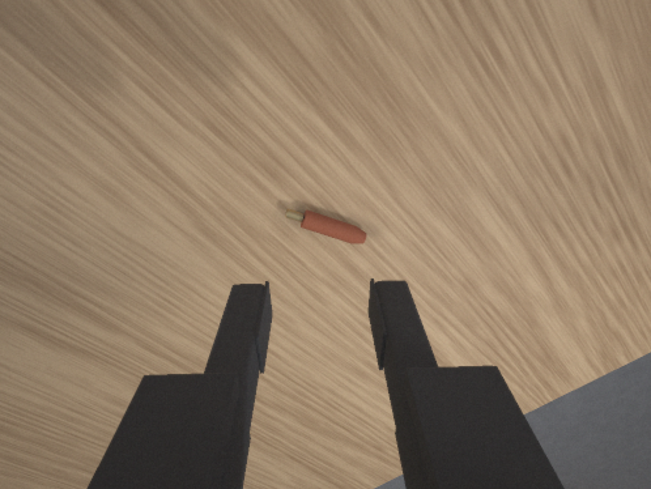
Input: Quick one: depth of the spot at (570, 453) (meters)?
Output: around 1.895 m
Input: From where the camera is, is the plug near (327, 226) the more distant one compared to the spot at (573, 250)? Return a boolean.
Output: false
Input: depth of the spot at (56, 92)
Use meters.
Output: around 0.166 m
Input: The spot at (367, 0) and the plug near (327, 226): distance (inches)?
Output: around 4.4 in
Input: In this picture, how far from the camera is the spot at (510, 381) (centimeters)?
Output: around 30.4 cm
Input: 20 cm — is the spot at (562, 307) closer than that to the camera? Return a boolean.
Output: false
